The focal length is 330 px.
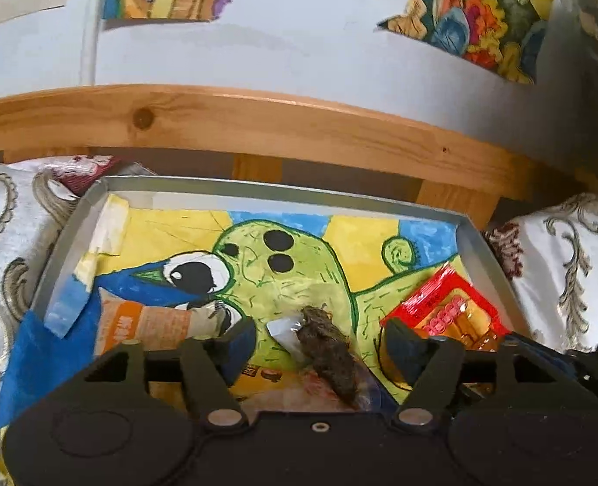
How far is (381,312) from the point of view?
0.237 m

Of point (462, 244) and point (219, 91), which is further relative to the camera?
point (462, 244)

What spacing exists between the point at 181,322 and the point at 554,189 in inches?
18.15

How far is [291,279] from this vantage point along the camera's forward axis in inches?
9.62

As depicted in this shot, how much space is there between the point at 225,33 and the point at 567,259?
1.334 feet

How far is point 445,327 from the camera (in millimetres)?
226

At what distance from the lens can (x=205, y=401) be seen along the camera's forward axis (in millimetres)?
64

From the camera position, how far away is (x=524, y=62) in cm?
30.0

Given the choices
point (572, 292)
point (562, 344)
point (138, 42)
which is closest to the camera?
point (562, 344)

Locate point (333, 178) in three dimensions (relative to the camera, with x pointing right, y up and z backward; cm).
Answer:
(3.1, 6.0, -29.7)

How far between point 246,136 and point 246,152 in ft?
0.048

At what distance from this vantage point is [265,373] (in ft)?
0.609

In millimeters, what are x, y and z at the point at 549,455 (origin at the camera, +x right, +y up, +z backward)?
(43, -38, -35)

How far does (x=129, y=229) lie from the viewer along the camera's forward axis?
245mm

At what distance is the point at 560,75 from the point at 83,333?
61.5cm

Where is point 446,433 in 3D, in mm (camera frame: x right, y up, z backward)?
(28, -37, -50)

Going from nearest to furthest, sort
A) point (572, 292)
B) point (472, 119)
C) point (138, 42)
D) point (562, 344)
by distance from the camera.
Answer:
point (562, 344) → point (572, 292) → point (138, 42) → point (472, 119)

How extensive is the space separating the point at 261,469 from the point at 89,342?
0.183 meters

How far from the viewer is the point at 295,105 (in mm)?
255

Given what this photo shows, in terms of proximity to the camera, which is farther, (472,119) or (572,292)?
(472,119)

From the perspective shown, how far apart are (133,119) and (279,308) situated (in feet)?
0.650

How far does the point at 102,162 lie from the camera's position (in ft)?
0.759

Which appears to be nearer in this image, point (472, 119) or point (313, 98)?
point (313, 98)
